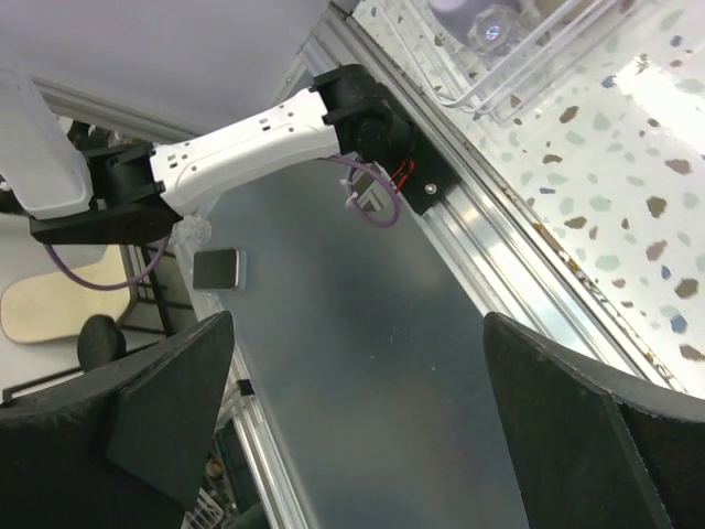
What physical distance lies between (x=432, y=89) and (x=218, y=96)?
1.236 feet

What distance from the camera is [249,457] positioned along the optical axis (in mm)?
745

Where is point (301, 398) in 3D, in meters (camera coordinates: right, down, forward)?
(-0.093, 0.196, 0.668)

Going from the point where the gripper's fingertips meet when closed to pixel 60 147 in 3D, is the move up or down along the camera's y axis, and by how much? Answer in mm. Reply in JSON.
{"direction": "up", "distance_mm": 122}

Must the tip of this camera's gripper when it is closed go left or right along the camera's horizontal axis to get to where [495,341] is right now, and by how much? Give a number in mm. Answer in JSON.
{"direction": "right", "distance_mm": 44}

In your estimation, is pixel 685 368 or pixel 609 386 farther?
pixel 685 368

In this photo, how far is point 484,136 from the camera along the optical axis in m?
0.506

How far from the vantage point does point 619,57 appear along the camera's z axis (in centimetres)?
41.8

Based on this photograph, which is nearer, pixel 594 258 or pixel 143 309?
pixel 594 258

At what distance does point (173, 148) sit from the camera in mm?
445

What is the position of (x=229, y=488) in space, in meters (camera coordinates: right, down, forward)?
(-0.580, 0.958, 1.894)

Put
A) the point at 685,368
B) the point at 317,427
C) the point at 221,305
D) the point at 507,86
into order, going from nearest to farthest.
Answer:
the point at 685,368
the point at 507,86
the point at 317,427
the point at 221,305

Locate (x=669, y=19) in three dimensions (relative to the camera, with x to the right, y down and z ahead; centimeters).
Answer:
(28.3, -23.2, 39.4)

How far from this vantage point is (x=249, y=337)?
29.99 inches

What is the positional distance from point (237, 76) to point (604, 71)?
542 mm

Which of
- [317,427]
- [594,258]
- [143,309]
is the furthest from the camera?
[143,309]

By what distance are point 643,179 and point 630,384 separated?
39.4 cm

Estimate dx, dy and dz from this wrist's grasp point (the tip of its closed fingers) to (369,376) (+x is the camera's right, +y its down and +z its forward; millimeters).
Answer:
(13, 124, 437)

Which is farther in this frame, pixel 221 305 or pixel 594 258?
pixel 221 305

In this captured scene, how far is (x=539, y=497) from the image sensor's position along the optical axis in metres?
0.103

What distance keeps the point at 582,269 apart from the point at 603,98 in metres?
0.171

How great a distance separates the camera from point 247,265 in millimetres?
778

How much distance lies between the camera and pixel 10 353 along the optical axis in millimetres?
1939

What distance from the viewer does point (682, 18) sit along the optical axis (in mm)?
388

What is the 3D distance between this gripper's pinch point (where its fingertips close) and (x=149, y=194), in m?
0.351

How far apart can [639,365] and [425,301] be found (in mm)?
233

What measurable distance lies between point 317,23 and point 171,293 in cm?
208.0
